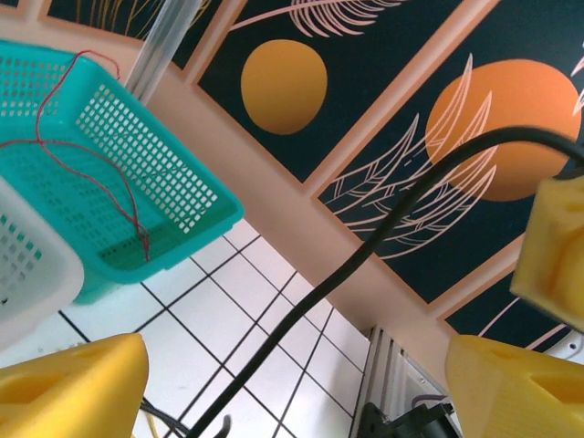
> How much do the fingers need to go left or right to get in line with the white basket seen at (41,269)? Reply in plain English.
For the white basket: 207 mm left.
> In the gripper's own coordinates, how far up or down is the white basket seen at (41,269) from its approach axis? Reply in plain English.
The gripper should go 94 mm down.
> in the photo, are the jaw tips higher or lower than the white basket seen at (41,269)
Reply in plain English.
The jaw tips are lower in the photo.
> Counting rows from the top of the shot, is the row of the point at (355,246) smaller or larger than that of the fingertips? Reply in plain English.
The row number is smaller for the point at (355,246).
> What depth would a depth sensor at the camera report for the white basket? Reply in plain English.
Close to 294 mm.
